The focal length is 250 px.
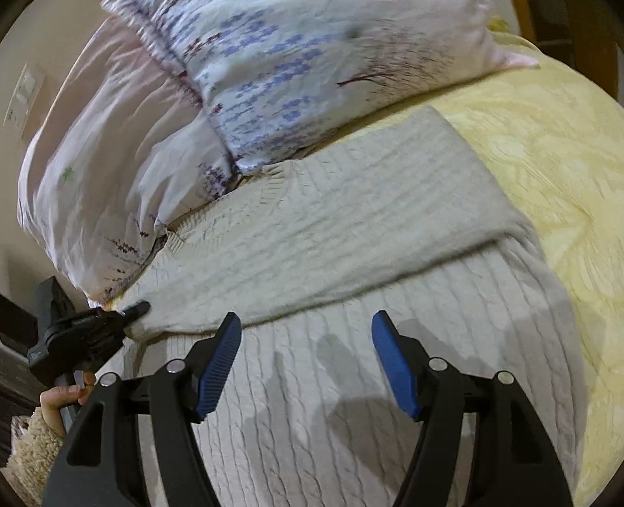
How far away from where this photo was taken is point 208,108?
0.870 feet

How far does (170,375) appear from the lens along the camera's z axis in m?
0.07

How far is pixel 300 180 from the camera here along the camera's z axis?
267 mm

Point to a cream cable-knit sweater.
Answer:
[349,233]

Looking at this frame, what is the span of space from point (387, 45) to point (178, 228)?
15.37 inches

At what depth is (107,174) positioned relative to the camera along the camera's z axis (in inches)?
10.06

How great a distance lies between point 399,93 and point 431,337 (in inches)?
12.19

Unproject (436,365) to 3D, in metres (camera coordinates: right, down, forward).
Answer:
(0.042, 0.038, 0.072)

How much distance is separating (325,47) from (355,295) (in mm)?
269

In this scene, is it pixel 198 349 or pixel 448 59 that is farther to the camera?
pixel 448 59

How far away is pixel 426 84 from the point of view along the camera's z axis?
0.27m

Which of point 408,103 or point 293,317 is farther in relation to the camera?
point 408,103

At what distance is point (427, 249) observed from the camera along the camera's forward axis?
150 mm

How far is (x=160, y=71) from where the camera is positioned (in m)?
0.22

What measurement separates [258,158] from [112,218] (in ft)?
0.82

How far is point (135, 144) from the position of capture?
25.8cm

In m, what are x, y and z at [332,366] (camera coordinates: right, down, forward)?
(0.013, 0.069, 0.144)

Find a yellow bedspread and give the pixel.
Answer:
(552,152)

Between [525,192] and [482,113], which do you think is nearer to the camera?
[525,192]
